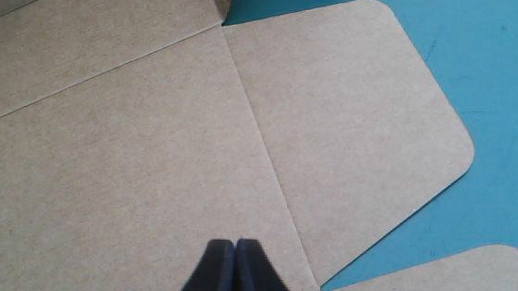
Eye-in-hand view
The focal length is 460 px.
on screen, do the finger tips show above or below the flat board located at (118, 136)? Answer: Below
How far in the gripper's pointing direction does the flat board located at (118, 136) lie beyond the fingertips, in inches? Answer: 7.0 in
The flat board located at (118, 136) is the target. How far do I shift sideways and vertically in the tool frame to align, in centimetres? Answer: Left 7.3 cm / down 2.2 cm
